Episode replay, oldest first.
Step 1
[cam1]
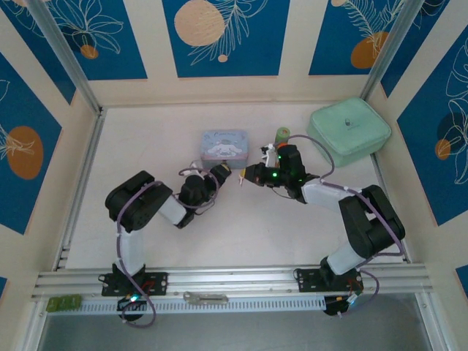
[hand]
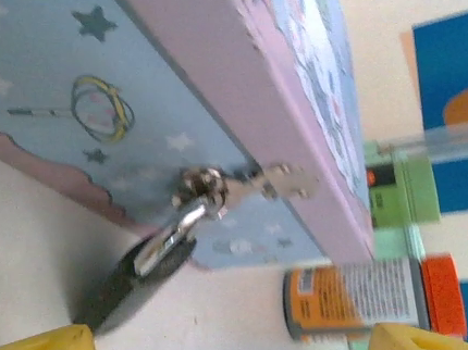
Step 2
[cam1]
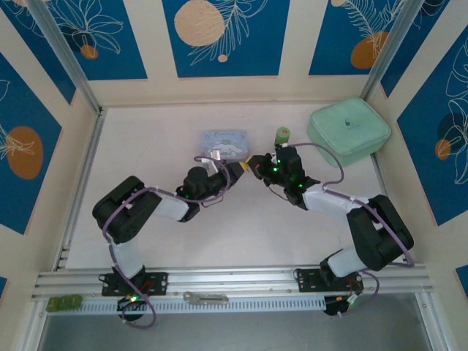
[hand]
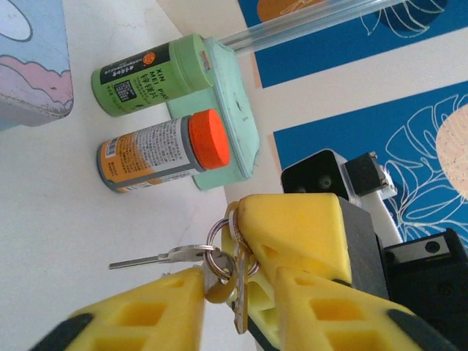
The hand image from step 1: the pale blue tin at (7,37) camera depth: 71 mm
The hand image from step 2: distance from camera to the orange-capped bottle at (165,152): 236 mm
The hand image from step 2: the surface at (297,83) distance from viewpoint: 681 mm
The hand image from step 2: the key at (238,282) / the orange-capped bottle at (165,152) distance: 164 mm
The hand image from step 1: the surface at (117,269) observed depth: 110 mm
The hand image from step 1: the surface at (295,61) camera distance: 91 mm
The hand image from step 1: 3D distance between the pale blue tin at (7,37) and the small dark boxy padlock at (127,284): 64 mm
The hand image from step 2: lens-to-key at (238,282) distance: 92 mm
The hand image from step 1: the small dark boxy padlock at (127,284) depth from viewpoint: 107 mm
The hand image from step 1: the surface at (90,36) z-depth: 70 mm
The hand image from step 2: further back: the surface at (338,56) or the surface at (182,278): the surface at (338,56)
